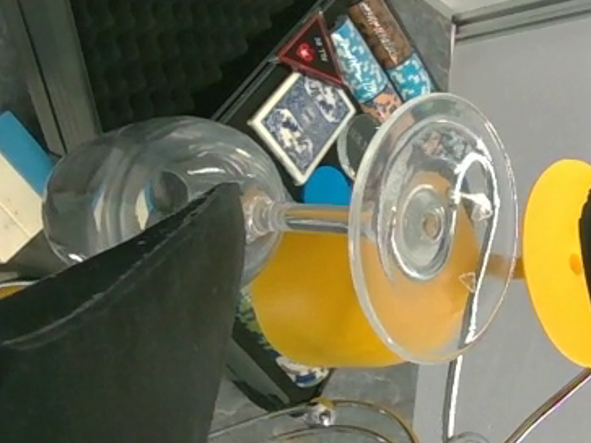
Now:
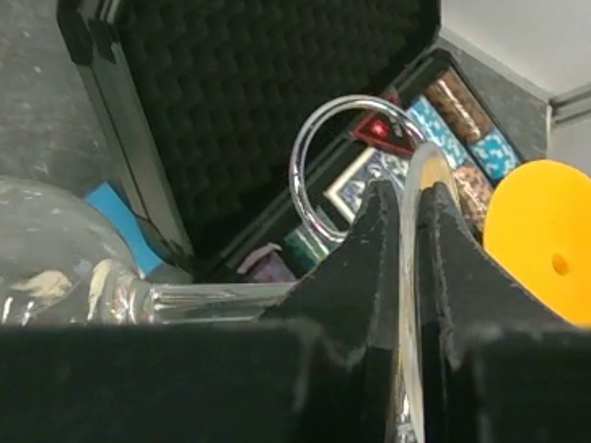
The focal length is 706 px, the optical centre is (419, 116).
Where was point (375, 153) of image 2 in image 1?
[299, 79]
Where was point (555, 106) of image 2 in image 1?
[459, 24]
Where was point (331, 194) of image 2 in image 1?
[255, 123]
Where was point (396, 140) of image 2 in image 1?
[321, 65]
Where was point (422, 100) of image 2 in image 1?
[347, 22]
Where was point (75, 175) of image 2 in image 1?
out of view
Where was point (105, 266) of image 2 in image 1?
hidden
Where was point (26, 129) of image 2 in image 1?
out of view
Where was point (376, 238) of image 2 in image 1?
on the gripper
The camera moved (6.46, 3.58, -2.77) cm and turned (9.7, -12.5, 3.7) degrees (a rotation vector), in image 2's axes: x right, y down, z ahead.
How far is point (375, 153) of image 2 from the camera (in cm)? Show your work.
In image 1: (299, 79)
Lens distortion: small
With the camera's turn undone = (299, 79) rotated by (-9.7, 12.5, -3.7) degrees = (456, 202)
Shift in x = 456 - 375 = 81 px
Pixels from centre = 456 - 419 = 37 px
Depth = (focal length * move right - pixels from centre * move ahead) / shift = (706 * 6.46 - 37 * (-2.77)) / 81 = (4560.76 - (-102.49)) / 81 = 4663.25 / 81 = 57.6 cm
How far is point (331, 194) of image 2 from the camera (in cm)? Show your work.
In image 1: (255, 123)
Lens distortion: small
With the camera's turn undone = (255, 123) rotated by (-9.7, 12.5, -3.7) degrees = (415, 248)
Shift in x = 415 - 331 = 84 px
Pixels from centre = 415 - 419 = -4 px
Depth = (focal length * move right - pixels from centre * move ahead) / shift = (706 * 6.46 - (-4) * (-2.77)) / 84 = (4560.76 - 11.08) / 84 = 4549.68 / 84 = 54.2 cm
